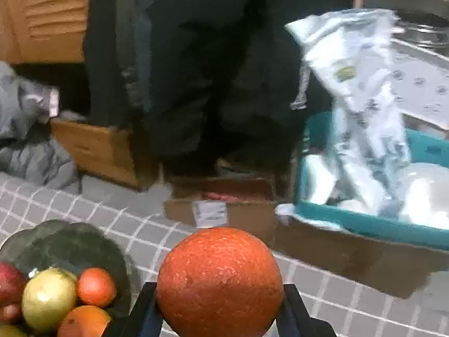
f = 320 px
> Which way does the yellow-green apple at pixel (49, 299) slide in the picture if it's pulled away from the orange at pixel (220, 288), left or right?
Left.
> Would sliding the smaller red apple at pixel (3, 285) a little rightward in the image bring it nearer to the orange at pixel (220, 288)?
Yes.
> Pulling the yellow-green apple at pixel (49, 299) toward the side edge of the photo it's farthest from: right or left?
Right.
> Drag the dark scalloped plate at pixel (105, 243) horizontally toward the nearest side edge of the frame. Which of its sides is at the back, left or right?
Right.
